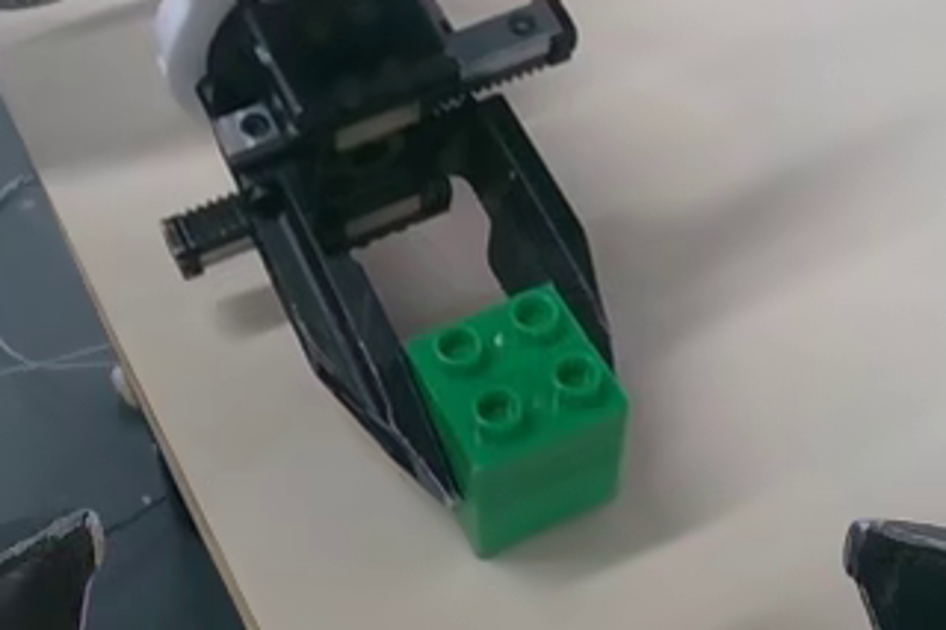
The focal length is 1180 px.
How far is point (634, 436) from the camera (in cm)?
24.5
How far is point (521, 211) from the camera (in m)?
0.235
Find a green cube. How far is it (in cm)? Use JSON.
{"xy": [524, 394], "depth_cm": 21.0}
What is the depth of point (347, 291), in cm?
22.3
